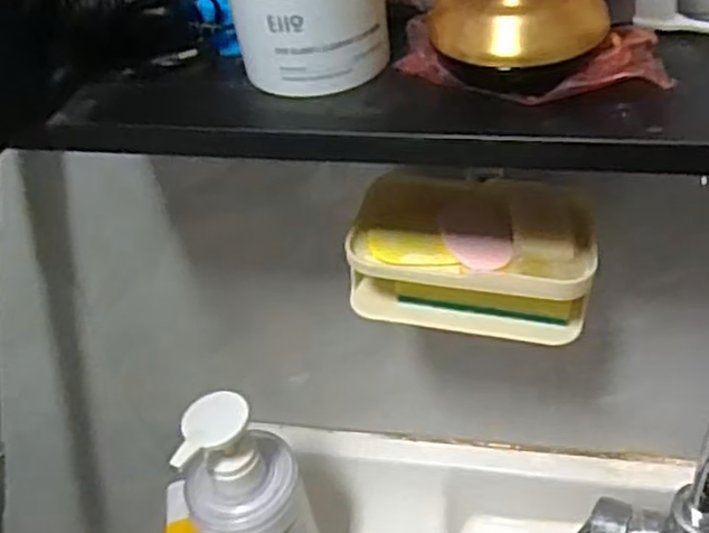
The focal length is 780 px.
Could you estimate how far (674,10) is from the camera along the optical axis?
1.193 ft

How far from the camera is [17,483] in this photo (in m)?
0.935

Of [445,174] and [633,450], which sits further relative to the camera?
[633,450]

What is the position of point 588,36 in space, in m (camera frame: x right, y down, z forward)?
(0.103, -0.101, 0.330)

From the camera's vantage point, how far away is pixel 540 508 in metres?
0.639

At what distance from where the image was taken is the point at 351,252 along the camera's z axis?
0.427m

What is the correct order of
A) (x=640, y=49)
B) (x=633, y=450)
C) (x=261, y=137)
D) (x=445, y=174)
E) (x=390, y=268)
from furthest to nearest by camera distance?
(x=633, y=450) > (x=445, y=174) > (x=390, y=268) > (x=261, y=137) > (x=640, y=49)

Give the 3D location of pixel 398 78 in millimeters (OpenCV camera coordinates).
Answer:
(21, -87, 359)

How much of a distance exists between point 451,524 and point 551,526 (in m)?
0.088

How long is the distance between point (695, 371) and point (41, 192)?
1.640 feet

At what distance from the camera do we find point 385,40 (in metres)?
0.369

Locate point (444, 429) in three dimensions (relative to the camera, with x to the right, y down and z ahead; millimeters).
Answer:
(78, 139, 660)

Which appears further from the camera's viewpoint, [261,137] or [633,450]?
[633,450]

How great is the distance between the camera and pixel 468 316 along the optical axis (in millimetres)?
444

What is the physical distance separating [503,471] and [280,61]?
0.425m

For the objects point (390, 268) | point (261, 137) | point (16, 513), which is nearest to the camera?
point (261, 137)

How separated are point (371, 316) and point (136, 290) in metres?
0.262

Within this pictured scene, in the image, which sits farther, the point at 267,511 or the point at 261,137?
the point at 267,511

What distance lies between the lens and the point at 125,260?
2.015 feet

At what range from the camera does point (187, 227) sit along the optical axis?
58.2cm

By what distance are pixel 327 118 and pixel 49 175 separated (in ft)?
0.973

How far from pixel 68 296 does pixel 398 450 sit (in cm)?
30.2

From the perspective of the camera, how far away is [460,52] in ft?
1.059
